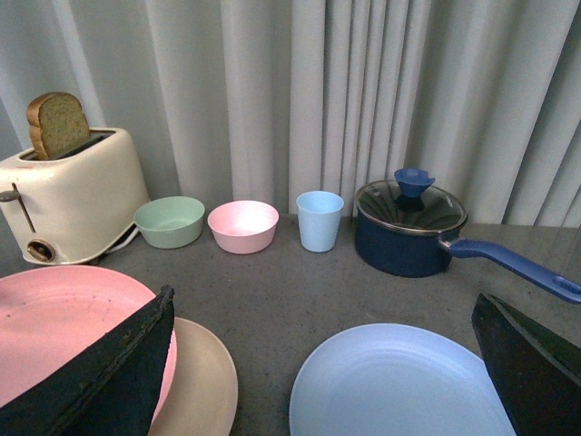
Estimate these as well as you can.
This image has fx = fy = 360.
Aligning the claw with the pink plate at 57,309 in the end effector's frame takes 27 cm left and 22 cm down.
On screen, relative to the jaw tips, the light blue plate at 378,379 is lower.
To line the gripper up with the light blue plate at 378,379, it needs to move 8 cm right.
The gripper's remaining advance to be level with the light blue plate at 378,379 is 17 cm.
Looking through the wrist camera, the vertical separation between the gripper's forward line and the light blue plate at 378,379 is 27 cm down.
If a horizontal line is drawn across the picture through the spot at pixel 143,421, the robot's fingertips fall above it.
